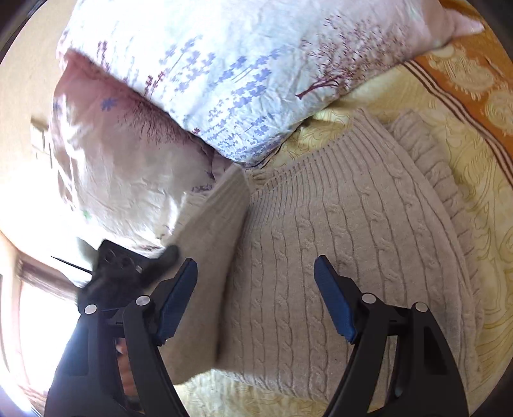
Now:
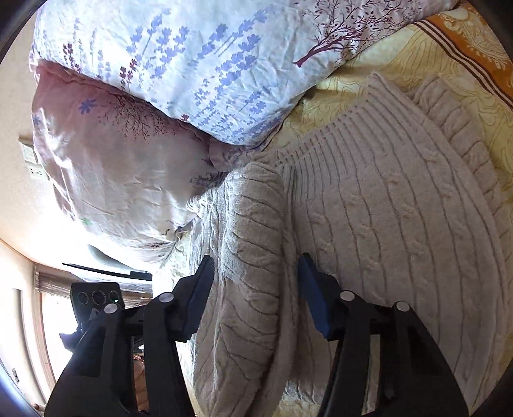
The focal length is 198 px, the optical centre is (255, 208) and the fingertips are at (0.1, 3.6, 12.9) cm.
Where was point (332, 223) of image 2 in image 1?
[315, 226]
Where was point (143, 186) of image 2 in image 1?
[148, 188]
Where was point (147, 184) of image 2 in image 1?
[151, 187]
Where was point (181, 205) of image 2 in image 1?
[180, 211]
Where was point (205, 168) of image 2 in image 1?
[206, 180]
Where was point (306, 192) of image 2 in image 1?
[296, 202]
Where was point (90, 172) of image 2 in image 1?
[100, 166]
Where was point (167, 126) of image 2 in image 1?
[178, 136]
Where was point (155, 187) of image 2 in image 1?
[158, 191]
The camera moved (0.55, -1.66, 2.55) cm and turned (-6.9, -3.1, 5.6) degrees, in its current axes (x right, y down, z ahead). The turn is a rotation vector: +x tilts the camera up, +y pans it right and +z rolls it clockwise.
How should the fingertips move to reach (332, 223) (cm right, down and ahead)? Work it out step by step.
Same point in image 1: (315, 226)
Lens distortion: small
Corrected for the turn = (315, 226) rotated by (6.9, 3.1, -5.6) degrees = (327, 196)
Parallax in y = 196 − 223 = -27 px
Pixels from centre = 196 − 208 = -12 px
Depth = (focal length × move down − pixels from centre × move ahead) / parallax = (198 × (-1.66) − (-12) × 2.55) / (-27) = (-328.68 − (-30.6)) / (-27) = -298.08 / (-27) = 11.0 cm
Right of the camera ≈ 4.5 cm
Down from the camera ≈ 0.9 cm
Offset = (right, down, depth) − fingertips = (4.5, 0.9, 11.0) − (0.1, 3.6, 12.9) = (4.4, -2.7, -1.9) cm
Between the fingers? no
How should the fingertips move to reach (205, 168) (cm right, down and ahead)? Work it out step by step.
Same point in image 1: (206, 180)
Lens distortion: small
Corrected for the turn = (206, 180) rotated by (6.9, 3.1, -5.6) degrees = (213, 160)
Parallax in x = 213 − 205 = 8 px, too small to triangulate
Estimated depth ≈ 26.3 cm
Right of the camera ≈ -6.9 cm
Down from the camera ≈ -5.6 cm
Offset = (right, down, depth) − fingertips = (-6.9, -5.6, 26.3) − (0.1, 3.6, 12.9) = (-7.0, -9.2, 13.4) cm
Between the fingers? no
